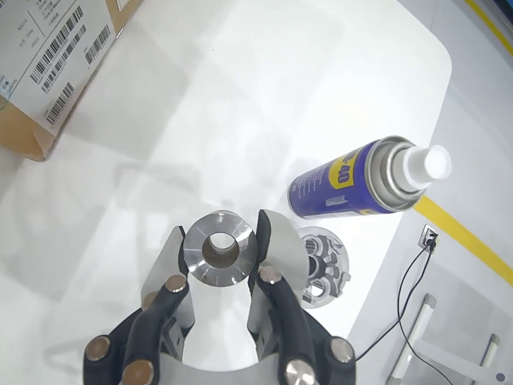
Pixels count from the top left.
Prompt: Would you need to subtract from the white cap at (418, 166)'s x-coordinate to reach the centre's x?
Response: yes

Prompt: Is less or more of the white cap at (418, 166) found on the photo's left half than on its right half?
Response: less

